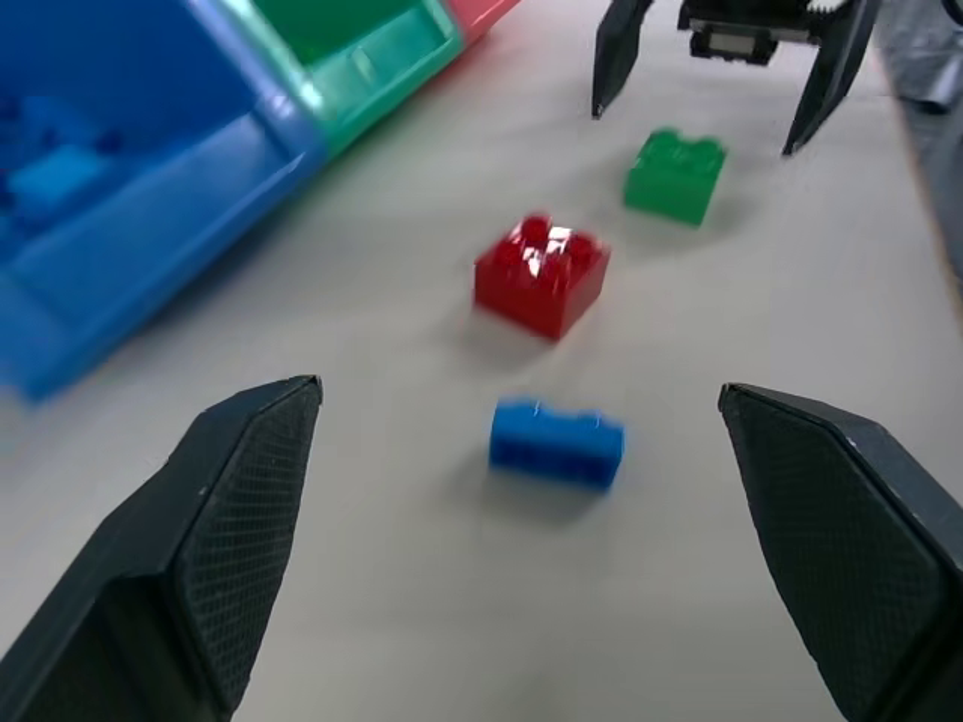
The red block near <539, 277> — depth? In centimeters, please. About 17.8 centimeters.
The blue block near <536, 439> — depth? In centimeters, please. About 14.3 centimeters.
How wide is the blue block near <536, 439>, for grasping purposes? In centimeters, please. About 1.6 centimeters.
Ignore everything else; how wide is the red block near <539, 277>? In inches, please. About 1.4 inches.
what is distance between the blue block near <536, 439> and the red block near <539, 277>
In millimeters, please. About 57 millimeters.
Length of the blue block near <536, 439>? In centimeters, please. About 3.1 centimeters.
